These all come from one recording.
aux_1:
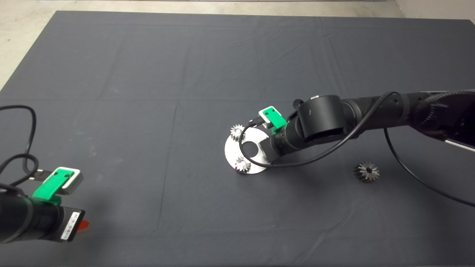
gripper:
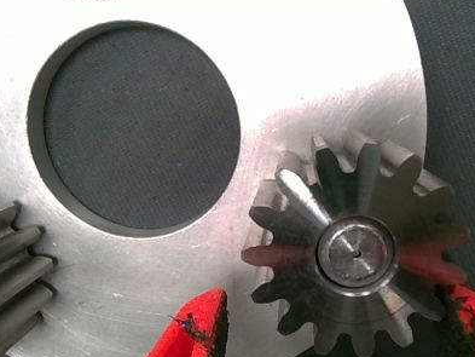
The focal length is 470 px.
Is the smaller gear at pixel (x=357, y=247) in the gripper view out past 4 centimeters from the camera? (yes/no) yes
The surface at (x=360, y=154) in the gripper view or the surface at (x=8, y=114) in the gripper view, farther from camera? the surface at (x=8, y=114) in the gripper view
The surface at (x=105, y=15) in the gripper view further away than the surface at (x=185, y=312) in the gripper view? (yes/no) yes
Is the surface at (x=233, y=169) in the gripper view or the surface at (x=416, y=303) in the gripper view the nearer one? the surface at (x=416, y=303) in the gripper view
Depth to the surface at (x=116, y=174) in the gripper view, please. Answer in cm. approximately 12.4 centimeters
